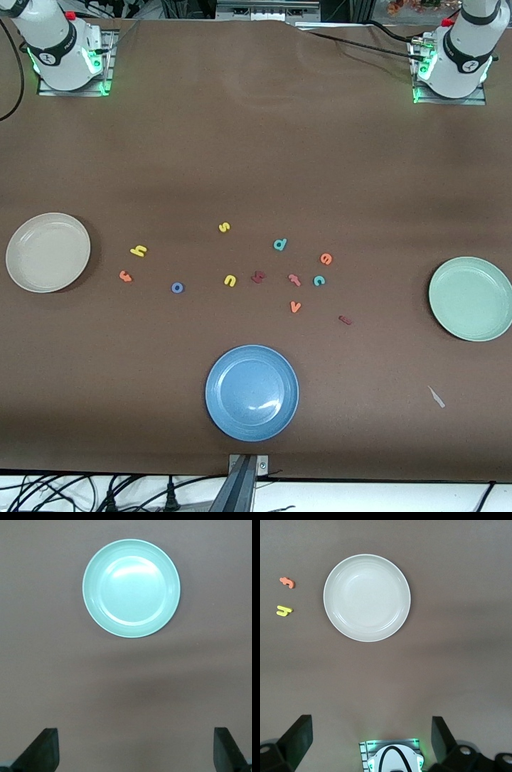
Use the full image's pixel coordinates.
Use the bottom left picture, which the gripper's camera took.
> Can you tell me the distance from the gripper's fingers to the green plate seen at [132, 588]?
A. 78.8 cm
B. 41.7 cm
B
